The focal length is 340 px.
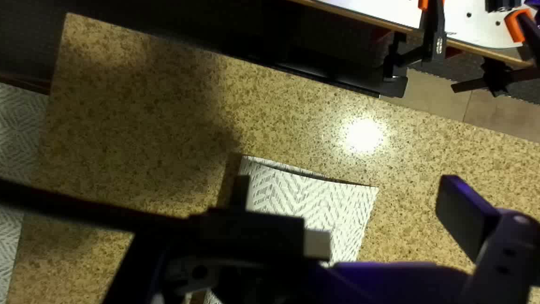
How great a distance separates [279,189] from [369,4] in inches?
10.06

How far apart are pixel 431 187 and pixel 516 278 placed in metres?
0.417

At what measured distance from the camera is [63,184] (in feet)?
1.484

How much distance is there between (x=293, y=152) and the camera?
0.457m

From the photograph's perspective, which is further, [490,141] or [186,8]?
[186,8]

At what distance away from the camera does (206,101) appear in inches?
17.65

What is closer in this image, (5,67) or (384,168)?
(384,168)

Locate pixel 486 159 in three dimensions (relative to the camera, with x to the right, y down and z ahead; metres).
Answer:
(0.298, 0.010, 0.463)

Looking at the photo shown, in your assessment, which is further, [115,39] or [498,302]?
[115,39]

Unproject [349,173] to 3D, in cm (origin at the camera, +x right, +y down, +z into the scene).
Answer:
(10.7, 2.9, 46.1)

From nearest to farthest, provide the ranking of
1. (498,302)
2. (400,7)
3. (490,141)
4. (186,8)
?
(498,302) < (400,7) < (490,141) < (186,8)

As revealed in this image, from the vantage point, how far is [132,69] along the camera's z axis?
44.2 centimetres

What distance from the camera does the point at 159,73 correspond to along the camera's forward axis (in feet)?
1.456

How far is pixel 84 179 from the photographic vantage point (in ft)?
1.484

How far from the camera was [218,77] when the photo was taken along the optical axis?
17.56 inches

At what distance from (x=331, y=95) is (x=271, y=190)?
0.156m

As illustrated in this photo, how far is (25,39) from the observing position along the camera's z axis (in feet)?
4.258

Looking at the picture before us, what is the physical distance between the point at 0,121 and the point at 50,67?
0.803m

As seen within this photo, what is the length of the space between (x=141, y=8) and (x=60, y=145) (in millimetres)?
1009

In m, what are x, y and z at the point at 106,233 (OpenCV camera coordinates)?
(-0.214, 0.107, 0.458)

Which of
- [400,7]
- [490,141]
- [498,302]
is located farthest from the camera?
[490,141]

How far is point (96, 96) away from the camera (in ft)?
1.456

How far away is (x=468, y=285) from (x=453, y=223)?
0.243 ft
